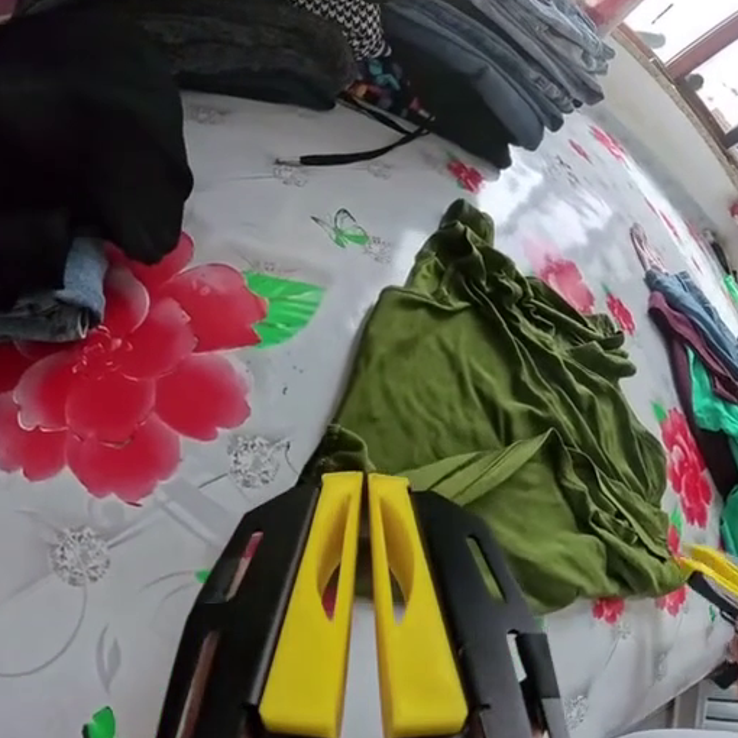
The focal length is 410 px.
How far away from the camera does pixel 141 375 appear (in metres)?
0.23

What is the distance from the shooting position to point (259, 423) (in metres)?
0.25

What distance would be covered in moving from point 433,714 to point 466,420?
290 millimetres

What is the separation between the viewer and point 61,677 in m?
0.13

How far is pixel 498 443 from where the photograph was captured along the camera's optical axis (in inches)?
13.25

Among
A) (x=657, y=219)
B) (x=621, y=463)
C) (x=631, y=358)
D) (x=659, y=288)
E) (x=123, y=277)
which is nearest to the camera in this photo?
(x=123, y=277)

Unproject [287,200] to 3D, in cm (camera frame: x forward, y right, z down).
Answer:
(35.7, -7.2, -15.4)

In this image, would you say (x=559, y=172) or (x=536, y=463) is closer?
(x=536, y=463)

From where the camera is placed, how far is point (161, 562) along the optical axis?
0.615 ft

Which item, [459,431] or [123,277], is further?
[459,431]

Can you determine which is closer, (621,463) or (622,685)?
(622,685)

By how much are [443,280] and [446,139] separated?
33.0 cm

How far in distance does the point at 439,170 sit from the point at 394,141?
6.8 centimetres

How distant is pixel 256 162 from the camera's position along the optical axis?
36.6 centimetres

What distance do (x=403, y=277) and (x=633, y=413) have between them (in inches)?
13.16

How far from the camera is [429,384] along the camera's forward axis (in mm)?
325

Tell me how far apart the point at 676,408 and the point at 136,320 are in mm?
755

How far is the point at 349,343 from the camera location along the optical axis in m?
0.31

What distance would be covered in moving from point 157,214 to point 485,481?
292mm

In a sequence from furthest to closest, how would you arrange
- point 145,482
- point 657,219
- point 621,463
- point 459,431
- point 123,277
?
point 657,219 > point 621,463 > point 459,431 > point 123,277 > point 145,482

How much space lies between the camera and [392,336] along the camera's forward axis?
0.32m

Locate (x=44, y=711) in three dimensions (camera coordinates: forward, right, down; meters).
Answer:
(0.115, -0.174, 0.160)

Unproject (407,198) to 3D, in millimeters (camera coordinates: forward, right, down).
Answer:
(445, 41, -191)
